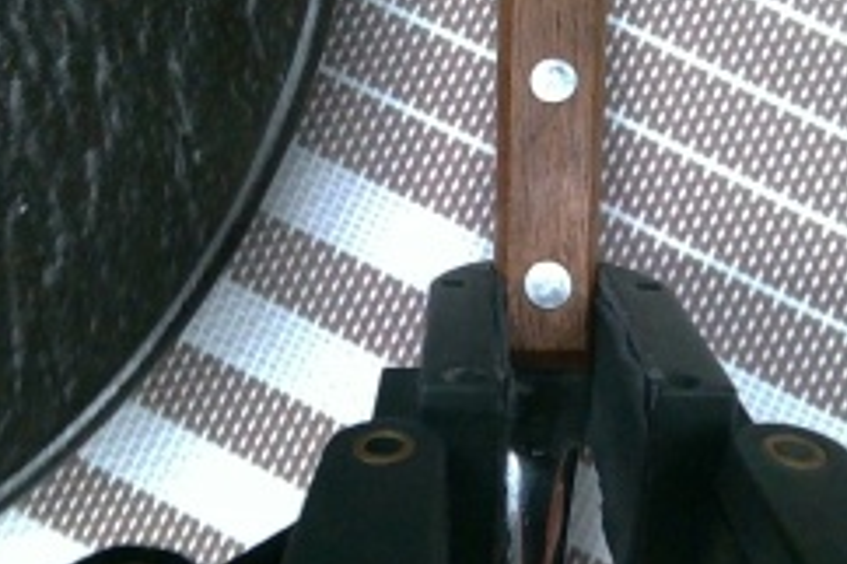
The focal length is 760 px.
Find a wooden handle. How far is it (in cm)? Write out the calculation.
Location: (558, 40)
Edge pixels: (497, 106), (598, 109)
Size in pixels = √((598 − 497)² + (109 − 106)²) = 101 px
Real size ≈ 1.2 cm
Distance from the camera = focal length × real size ÷ size in pixels = 760 × 1.2 ÷ 101 = 9.0 cm
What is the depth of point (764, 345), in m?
0.115
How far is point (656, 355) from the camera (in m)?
0.075
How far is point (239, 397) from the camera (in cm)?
11.8
